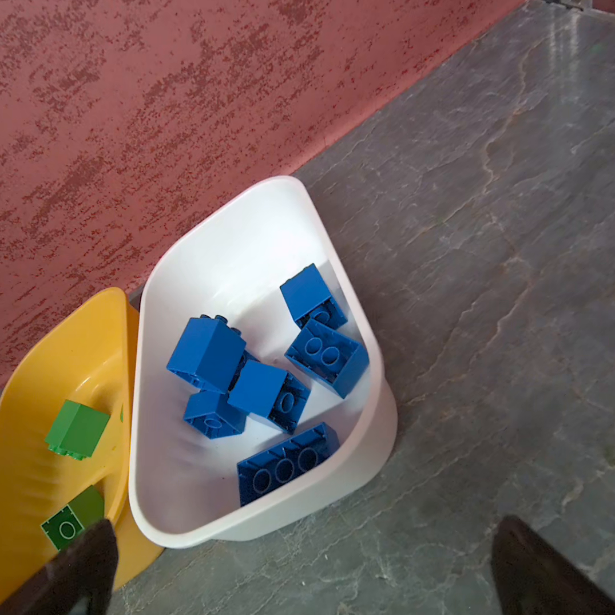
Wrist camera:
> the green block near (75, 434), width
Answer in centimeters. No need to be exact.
4 cm.
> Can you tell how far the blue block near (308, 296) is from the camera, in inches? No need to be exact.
11 in.
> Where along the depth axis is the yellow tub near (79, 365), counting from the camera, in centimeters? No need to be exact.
41 cm.
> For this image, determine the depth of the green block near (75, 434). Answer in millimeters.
348 mm.
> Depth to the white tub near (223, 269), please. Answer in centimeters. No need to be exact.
37 cm.
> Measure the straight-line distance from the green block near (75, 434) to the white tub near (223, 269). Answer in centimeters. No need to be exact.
19 cm.
